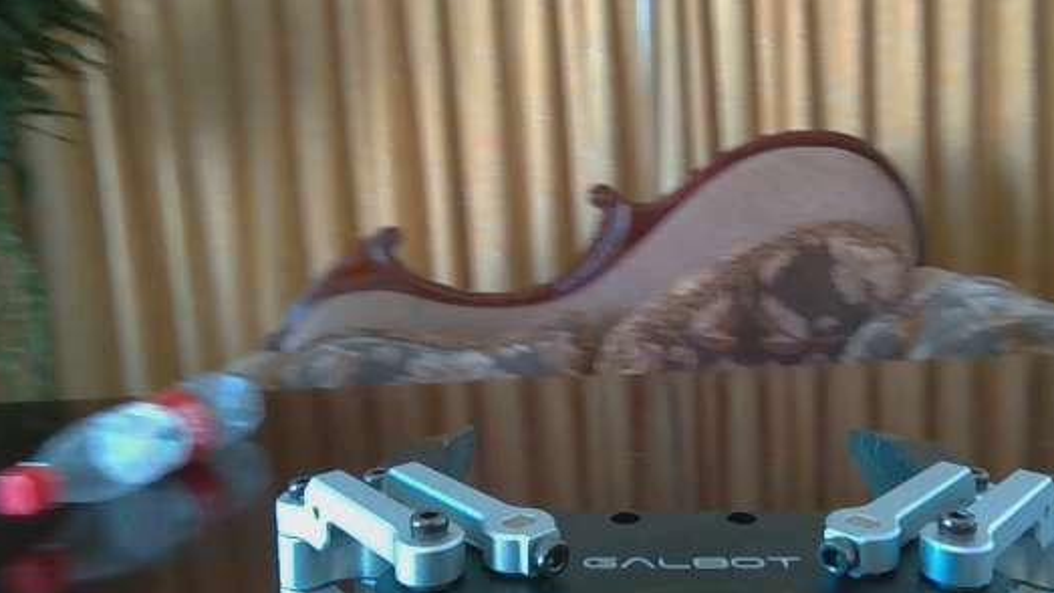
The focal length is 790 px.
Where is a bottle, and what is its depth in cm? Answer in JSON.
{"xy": [125, 446], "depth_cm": 59.4}
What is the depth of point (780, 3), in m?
2.49
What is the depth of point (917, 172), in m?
2.52
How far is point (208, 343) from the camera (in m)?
2.60
